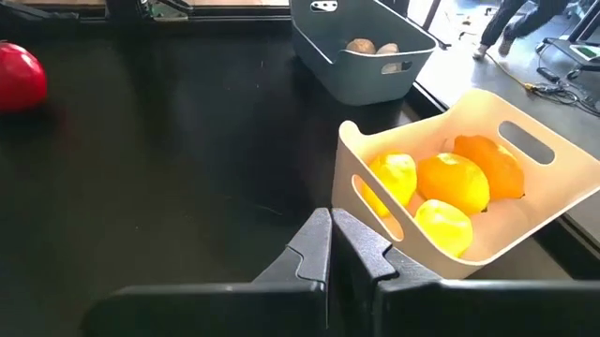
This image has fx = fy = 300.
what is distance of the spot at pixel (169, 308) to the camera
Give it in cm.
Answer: About 3.4 cm.
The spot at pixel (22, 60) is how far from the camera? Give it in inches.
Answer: About 11.6 in.
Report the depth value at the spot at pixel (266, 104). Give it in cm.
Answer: About 38.2 cm.
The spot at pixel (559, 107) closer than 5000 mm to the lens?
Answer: Yes.
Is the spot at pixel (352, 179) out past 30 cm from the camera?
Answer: No.
